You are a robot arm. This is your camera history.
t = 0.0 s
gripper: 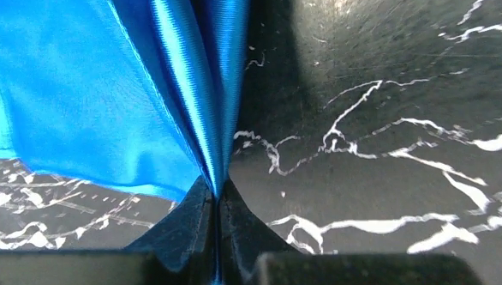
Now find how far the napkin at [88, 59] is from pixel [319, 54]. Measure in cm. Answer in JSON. {"result_cm": 11.5}
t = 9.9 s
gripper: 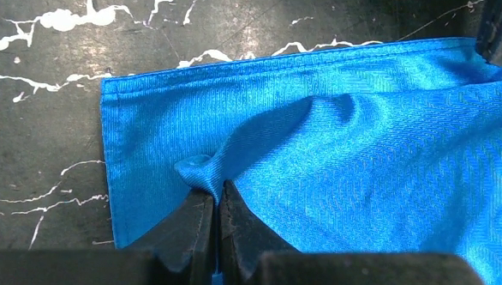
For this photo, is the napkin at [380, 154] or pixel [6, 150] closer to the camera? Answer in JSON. {"result": "pixel [6, 150]"}
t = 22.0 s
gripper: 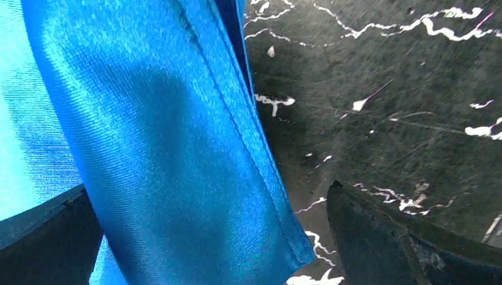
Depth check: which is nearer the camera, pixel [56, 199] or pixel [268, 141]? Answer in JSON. {"result": "pixel [56, 199]"}
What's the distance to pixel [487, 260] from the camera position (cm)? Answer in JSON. {"result_cm": 7.2}
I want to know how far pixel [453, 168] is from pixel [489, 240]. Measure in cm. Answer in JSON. {"result_cm": 6.0}
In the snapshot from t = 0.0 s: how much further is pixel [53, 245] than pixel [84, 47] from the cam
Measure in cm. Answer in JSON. {"result_cm": 12.3}
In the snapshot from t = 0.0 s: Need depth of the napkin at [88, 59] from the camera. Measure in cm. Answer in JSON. {"result_cm": 18.4}
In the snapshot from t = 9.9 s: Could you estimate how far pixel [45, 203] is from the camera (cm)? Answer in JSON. {"result_cm": 14.6}
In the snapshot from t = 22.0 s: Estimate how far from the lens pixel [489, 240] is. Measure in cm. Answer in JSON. {"result_cm": 20.3}
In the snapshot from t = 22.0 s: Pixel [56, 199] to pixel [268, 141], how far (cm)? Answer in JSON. {"result_cm": 8.0}
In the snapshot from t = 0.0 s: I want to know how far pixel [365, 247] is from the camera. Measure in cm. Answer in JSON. {"result_cm": 19.0}
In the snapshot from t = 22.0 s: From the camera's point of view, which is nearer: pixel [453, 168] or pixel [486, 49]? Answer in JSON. {"result": "pixel [486, 49]"}
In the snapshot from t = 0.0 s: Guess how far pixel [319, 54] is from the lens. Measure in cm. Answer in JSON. {"result_cm": 15.8}
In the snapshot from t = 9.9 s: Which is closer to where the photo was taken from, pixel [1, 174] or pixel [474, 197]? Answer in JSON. {"result": "pixel [1, 174]"}
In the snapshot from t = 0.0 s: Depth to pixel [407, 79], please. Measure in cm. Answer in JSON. {"result_cm": 15.0}
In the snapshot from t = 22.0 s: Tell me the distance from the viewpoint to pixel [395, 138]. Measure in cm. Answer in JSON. {"result_cm": 16.1}
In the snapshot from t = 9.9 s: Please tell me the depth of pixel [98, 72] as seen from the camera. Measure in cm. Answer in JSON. {"result_cm": 14.8}
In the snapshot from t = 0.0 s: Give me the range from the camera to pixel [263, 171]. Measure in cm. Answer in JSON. {"result_cm": 19.3}
